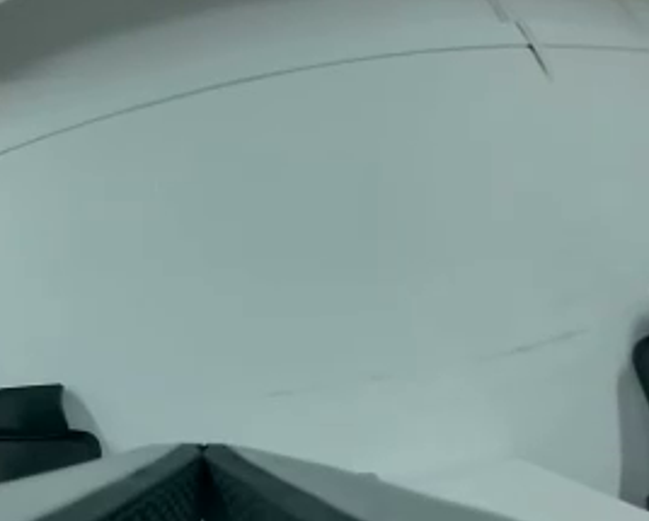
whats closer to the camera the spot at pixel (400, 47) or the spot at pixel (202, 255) spot at pixel (202, 255)
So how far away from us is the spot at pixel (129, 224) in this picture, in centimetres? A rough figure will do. 110
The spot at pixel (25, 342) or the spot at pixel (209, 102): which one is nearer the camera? spot at pixel (25, 342)
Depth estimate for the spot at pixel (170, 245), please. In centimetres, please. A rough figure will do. 110
